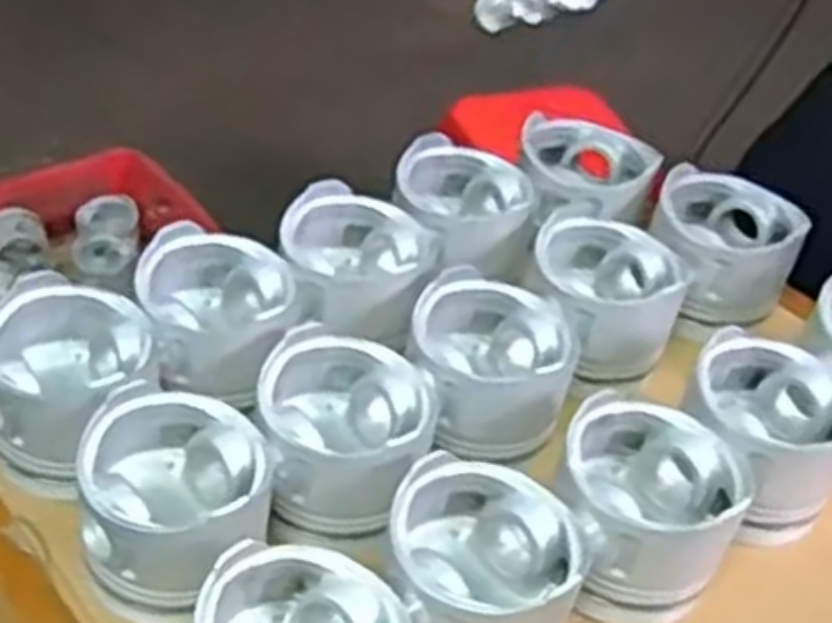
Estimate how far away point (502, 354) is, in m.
0.714
